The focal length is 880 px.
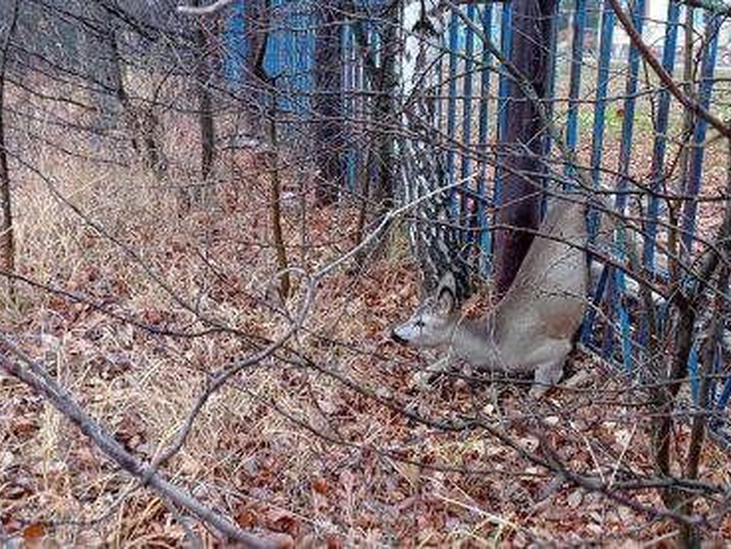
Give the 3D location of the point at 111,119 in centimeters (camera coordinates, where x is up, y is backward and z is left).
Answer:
(109, -635, 179)

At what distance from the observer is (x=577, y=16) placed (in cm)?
339

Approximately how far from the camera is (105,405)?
3.45m

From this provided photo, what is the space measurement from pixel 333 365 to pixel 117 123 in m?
3.94

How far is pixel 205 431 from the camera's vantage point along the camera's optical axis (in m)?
3.26

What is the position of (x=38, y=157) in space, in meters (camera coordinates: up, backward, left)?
(0.81, -6.27, 2.26)

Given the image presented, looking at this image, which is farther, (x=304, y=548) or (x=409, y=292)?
(x=409, y=292)

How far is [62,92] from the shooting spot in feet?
21.6

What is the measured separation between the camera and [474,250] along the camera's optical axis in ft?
14.8

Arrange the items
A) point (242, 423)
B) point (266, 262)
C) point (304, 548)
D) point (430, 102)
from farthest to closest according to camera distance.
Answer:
point (266, 262) → point (430, 102) → point (242, 423) → point (304, 548)

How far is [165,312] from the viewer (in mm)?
4377

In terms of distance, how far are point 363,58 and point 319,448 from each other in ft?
6.88

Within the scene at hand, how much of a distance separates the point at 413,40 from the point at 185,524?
339 cm

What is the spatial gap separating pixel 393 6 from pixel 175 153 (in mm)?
2586

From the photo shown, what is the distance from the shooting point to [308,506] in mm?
2984

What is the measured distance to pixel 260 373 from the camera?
3.62m

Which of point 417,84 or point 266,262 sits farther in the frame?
point 266,262

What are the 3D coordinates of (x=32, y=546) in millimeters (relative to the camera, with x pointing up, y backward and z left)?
(-802, -2671, 981)

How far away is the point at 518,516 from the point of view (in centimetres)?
289

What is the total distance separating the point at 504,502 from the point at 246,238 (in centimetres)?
280

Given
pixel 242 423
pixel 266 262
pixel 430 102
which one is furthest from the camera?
pixel 266 262

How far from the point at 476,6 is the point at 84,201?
111 inches

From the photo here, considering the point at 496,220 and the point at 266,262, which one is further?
the point at 266,262
